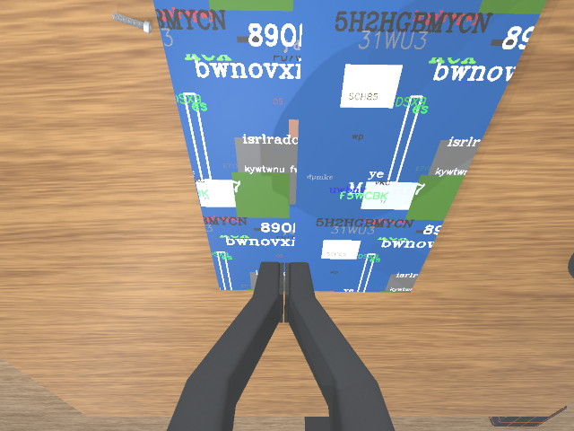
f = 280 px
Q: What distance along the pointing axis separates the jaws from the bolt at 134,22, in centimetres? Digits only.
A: 6.5
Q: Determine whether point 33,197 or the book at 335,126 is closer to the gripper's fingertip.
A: book at 335,126
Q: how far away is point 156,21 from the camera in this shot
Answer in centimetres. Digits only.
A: 13.5
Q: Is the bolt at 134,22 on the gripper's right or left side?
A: left
